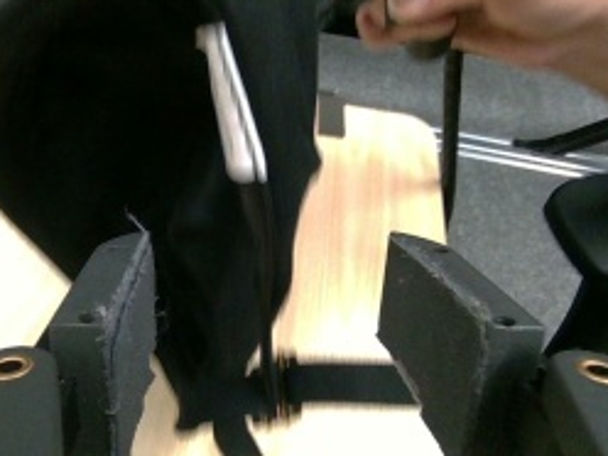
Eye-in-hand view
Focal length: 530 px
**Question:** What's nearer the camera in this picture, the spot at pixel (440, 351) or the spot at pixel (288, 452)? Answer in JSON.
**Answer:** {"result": "spot at pixel (440, 351)"}

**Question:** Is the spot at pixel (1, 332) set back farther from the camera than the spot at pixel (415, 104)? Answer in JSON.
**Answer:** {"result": false}

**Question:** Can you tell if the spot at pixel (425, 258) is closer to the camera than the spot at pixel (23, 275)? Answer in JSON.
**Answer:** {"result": true}

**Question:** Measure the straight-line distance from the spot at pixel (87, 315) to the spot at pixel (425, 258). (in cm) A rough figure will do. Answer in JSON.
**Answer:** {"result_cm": 6}

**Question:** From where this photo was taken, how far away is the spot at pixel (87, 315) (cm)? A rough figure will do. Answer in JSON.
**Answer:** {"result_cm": 7}

